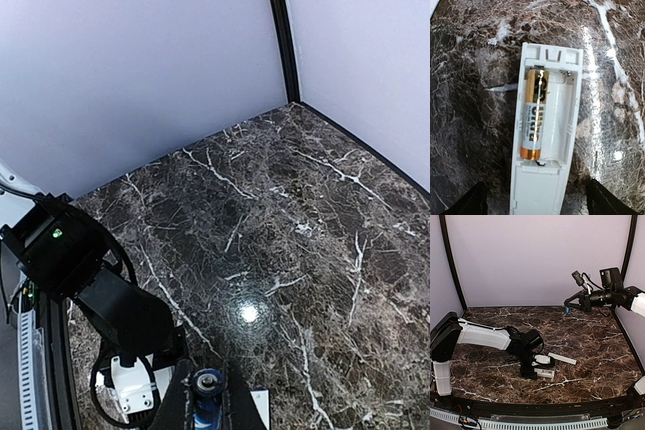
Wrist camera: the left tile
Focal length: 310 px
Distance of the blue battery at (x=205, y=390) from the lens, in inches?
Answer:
Maybe 3.1 inches.
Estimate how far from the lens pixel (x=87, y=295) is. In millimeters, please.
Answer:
Its depth is about 245 millimeters.
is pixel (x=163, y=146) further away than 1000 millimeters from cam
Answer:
no
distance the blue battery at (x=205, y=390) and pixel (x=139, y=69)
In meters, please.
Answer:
Straight line: 0.729 meters.
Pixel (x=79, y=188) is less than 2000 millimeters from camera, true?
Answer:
yes
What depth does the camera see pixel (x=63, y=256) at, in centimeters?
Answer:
Approximately 25.5 centimeters.
